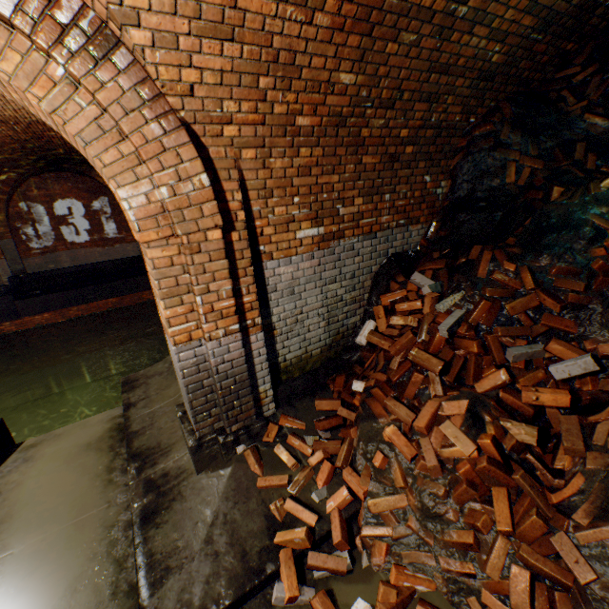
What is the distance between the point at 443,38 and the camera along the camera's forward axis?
3039mm

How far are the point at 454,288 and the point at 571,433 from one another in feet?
5.08

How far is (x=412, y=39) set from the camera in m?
2.89

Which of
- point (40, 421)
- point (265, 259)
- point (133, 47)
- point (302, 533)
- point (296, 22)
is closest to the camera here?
point (133, 47)

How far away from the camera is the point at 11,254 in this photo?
513 inches

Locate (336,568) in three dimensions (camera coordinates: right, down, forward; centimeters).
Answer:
(25, 210, 242)

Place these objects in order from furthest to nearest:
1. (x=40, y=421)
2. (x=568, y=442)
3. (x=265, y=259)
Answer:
(x=40, y=421) > (x=265, y=259) > (x=568, y=442)

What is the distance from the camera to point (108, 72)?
6.85 ft

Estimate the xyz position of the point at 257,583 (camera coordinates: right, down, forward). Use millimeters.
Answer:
(-368, 2184, 2381)

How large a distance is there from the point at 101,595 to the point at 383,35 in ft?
17.6

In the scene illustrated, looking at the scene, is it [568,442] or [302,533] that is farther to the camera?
[302,533]

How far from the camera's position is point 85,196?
14016 millimetres

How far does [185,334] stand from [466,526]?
278 cm

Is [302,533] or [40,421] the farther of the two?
[40,421]

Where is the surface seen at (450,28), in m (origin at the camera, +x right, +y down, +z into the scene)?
(1.42, -2.70, 2.97)

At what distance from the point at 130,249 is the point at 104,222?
5.42ft

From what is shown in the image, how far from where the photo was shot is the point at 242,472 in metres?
3.18

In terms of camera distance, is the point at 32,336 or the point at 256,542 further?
the point at 32,336

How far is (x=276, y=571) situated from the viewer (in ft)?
8.09

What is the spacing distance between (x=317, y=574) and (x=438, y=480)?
1.24 meters

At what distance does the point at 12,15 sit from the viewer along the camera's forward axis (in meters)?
1.81

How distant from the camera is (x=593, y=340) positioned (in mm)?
2699

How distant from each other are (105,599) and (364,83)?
5.13m
